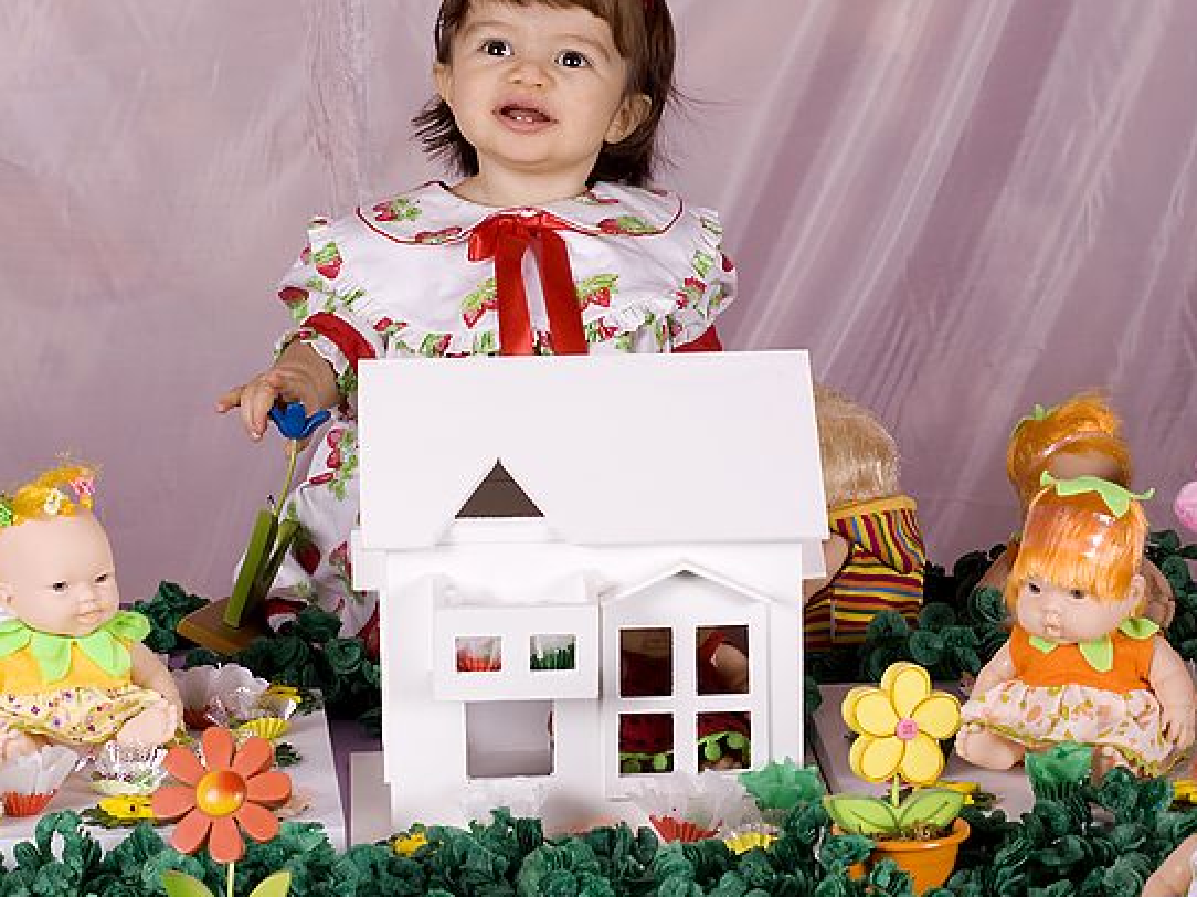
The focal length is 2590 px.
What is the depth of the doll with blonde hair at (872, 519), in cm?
269.3
